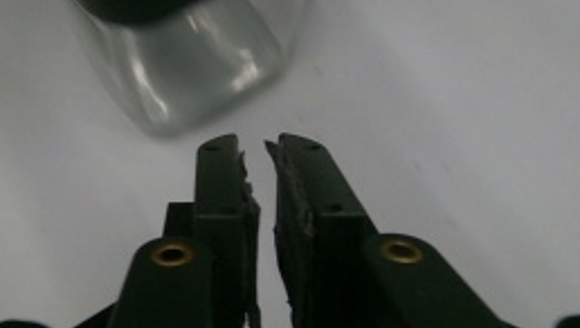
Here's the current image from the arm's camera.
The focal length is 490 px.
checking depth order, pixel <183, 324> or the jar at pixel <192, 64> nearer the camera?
pixel <183, 324>

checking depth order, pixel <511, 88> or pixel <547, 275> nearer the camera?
pixel <547, 275>

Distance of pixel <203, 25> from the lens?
19.9 cm

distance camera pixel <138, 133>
17.8 cm

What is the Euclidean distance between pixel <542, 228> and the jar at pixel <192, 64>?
13.9 cm

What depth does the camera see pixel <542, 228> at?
18.3 cm

